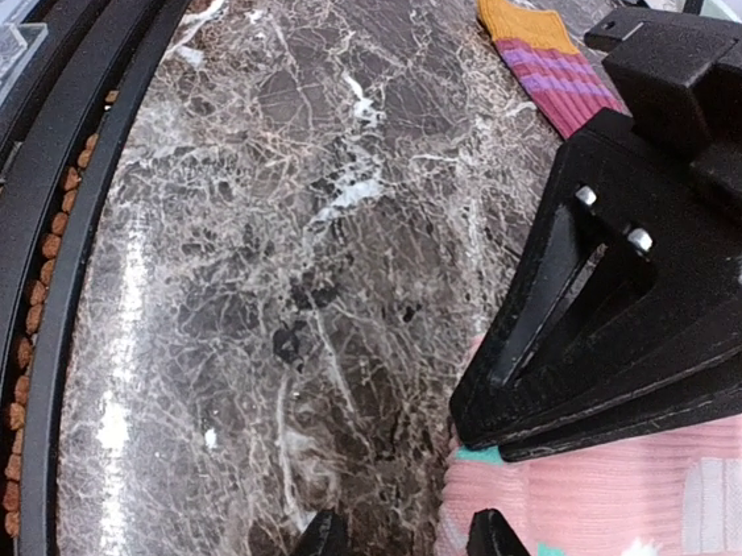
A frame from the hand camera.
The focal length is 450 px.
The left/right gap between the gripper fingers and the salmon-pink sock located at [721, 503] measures 12.7cm to the right.
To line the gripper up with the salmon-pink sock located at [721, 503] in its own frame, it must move 4.9cm down.
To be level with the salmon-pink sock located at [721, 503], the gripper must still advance 3.0cm.
